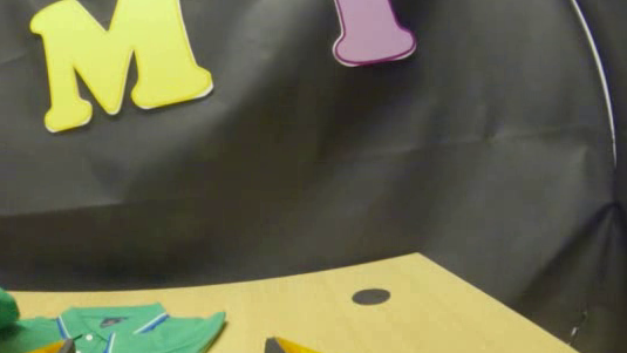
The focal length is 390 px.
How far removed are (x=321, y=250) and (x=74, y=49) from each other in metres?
0.63

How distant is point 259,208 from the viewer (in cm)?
64.0

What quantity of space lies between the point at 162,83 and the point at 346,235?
1.438 feet

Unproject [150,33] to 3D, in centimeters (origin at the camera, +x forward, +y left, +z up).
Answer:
(58.2, 27.1, 29.7)

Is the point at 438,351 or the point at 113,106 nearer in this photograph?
the point at 438,351

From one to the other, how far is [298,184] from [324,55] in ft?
0.82

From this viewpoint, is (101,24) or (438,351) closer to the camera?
(438,351)

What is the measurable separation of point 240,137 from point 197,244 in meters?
0.23

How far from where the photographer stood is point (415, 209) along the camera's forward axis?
25.76 inches

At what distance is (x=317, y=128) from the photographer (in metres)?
0.63

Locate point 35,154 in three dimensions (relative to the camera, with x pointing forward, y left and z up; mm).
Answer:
(574, 524, 53)

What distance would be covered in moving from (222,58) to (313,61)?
155mm

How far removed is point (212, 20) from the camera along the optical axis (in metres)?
0.59

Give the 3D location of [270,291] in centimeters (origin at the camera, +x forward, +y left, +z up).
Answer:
(55.6, 5.8, -20.0)

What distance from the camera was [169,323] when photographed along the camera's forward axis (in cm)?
43.3

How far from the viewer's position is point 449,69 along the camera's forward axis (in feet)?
2.01

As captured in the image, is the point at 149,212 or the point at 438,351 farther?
the point at 149,212

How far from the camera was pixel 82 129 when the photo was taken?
0.59 meters

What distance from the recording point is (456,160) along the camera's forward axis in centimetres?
63.3

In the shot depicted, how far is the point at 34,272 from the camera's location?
0.59 metres

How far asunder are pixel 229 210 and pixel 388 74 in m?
0.38
